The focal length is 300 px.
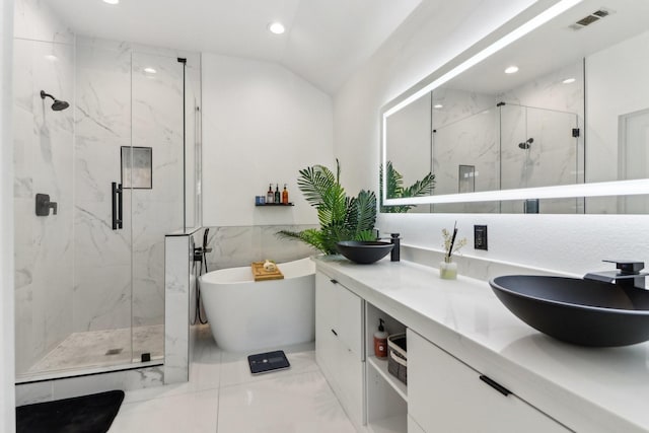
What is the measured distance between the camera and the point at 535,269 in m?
1.21

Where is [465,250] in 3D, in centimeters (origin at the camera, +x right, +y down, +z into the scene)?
(75, 18, 159)

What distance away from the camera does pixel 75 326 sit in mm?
2525

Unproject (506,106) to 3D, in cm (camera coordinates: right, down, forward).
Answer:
(84, -51, 139)

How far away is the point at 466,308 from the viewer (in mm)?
1023

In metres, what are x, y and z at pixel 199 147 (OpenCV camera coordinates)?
(-1.27, -0.70, 3.05)

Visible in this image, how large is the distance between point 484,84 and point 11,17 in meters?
1.69

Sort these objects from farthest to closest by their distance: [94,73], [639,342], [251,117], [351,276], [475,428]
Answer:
[251,117] → [94,73] → [351,276] → [475,428] → [639,342]

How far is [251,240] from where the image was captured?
10.6ft

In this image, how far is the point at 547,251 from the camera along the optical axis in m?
1.20

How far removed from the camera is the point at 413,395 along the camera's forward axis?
3.39 feet

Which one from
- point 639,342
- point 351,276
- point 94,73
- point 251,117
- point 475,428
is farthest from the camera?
point 251,117

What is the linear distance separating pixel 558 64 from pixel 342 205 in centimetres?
152

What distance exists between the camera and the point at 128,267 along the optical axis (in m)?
2.66

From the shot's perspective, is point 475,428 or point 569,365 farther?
point 475,428

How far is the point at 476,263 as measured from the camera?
148 centimetres

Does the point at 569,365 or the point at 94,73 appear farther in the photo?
the point at 94,73

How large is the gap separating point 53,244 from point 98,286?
504 mm

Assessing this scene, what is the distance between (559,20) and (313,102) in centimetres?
261

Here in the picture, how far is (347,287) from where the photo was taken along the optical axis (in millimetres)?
1636

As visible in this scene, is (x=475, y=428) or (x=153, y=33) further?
(x=153, y=33)

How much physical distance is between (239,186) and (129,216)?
1048mm

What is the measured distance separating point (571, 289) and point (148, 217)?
2.89 m
